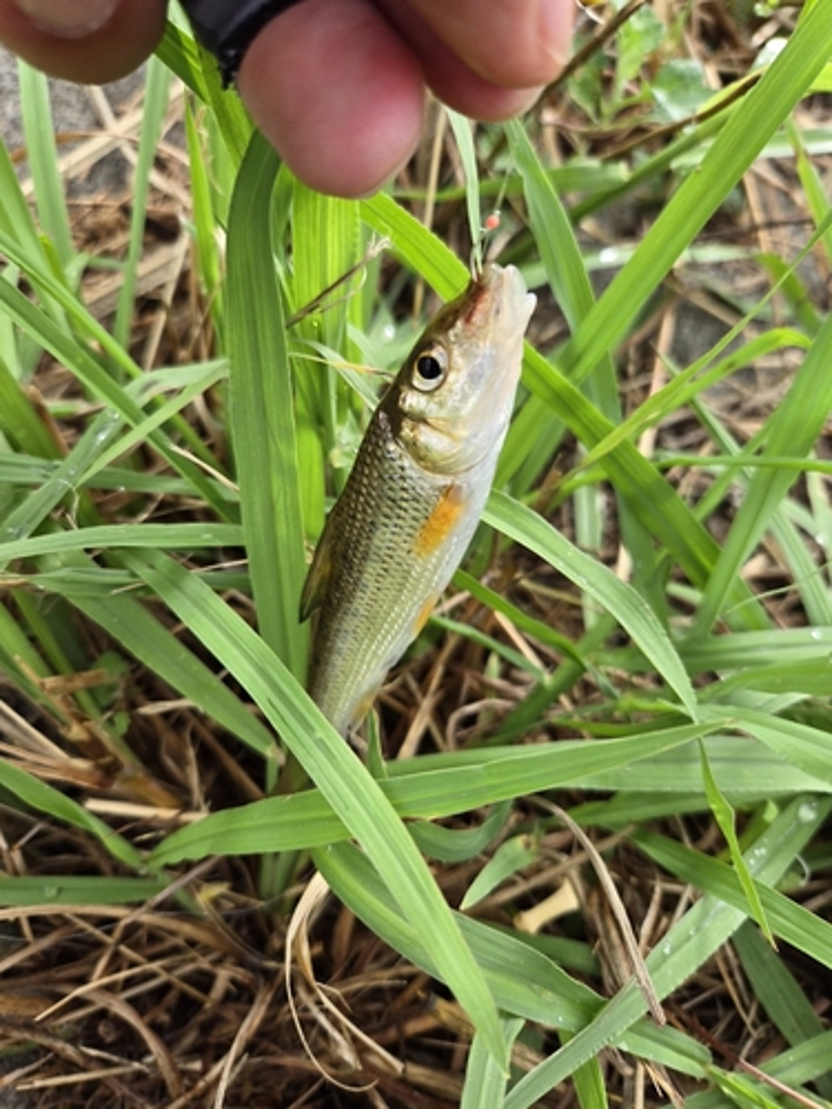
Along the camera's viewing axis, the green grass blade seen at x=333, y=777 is 0.187 metres out.
